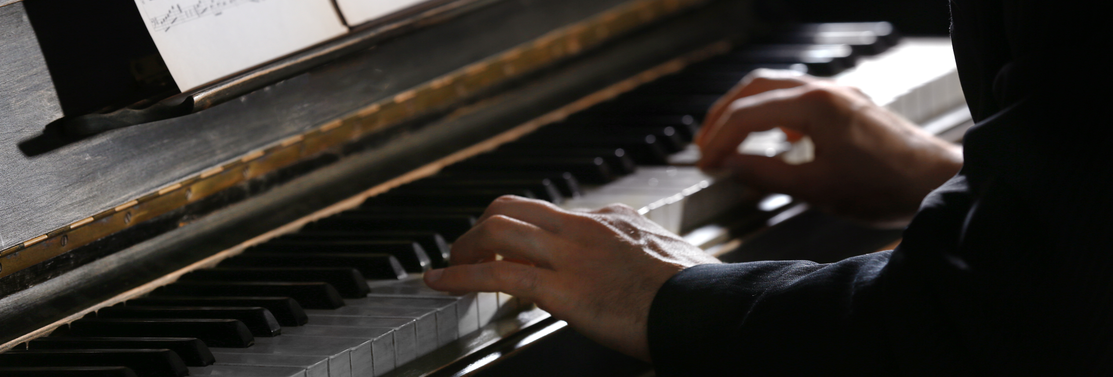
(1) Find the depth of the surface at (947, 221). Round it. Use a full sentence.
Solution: The range from the camera to the surface at (947, 221) is 51 centimetres.
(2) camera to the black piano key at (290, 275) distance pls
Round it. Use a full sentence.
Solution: Judging by eye, the black piano key at (290, 275) is 60 centimetres from the camera.
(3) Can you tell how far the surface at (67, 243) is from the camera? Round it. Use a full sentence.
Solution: Measured from the camera, the surface at (67, 243) is 59 centimetres away.
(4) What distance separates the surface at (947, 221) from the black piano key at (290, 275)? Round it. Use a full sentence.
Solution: Taking depth into account, the surface at (947, 221) and the black piano key at (290, 275) are 29 centimetres apart.
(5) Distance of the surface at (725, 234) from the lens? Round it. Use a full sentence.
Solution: Measured from the camera, the surface at (725, 234) is 74 centimetres away.
